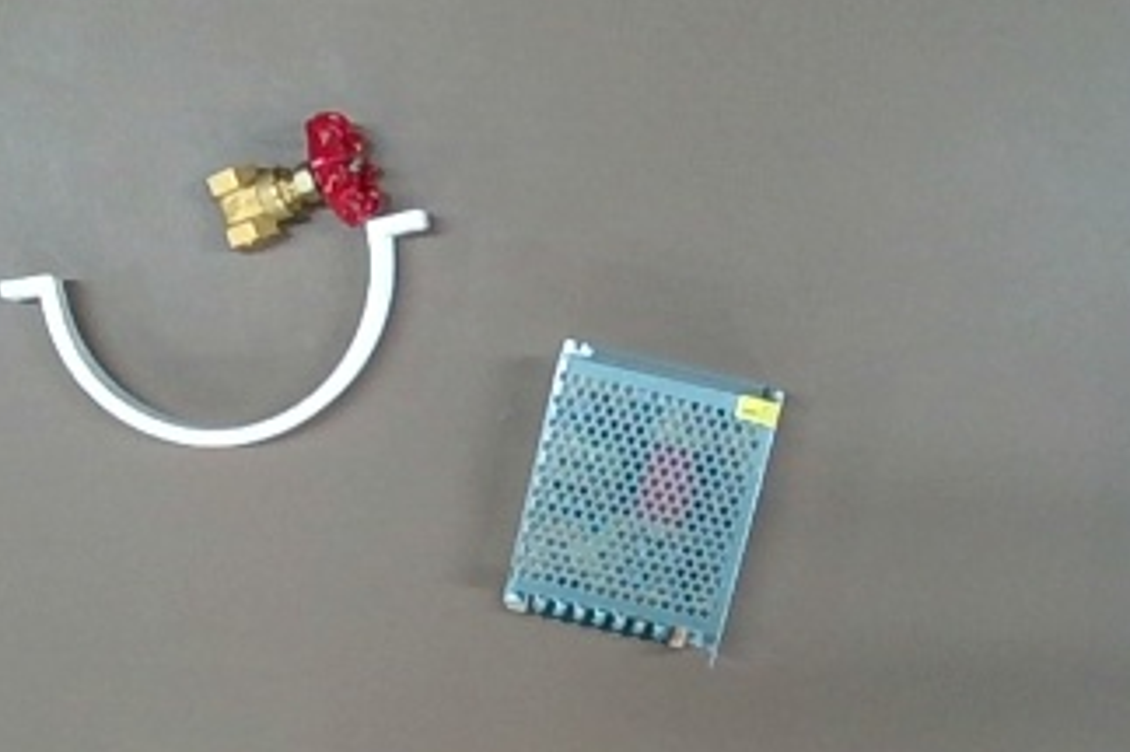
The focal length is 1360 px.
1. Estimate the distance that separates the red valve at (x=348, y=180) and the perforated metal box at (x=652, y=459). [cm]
18.2
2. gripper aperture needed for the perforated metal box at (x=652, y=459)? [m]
0.099
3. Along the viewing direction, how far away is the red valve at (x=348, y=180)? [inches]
23.2
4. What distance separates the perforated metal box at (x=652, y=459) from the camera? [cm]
60.8
